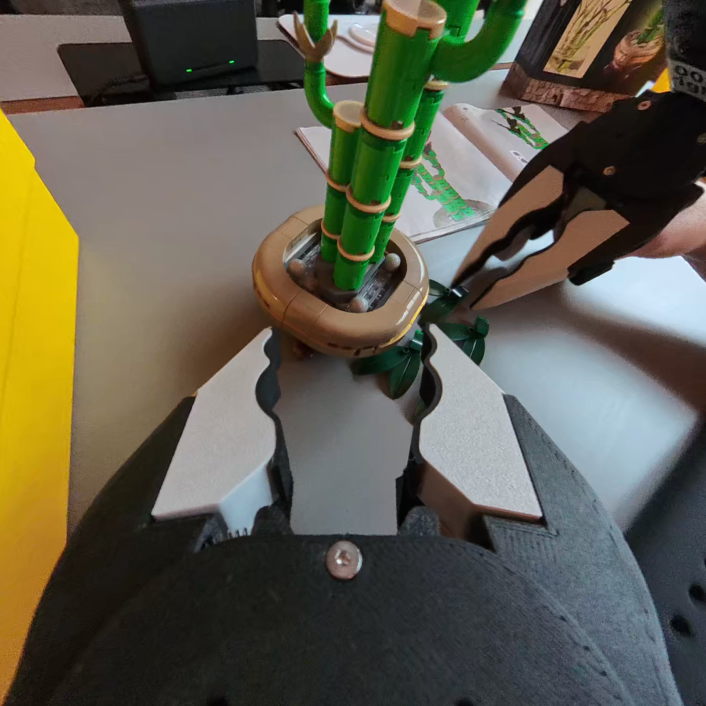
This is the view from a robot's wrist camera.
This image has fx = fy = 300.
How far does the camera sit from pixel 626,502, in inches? 7.4 in
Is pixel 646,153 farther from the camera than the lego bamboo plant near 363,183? Yes
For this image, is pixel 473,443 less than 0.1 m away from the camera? Yes
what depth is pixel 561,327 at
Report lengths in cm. 24.7 cm
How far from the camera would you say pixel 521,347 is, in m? 0.230 m
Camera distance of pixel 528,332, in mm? 238 mm
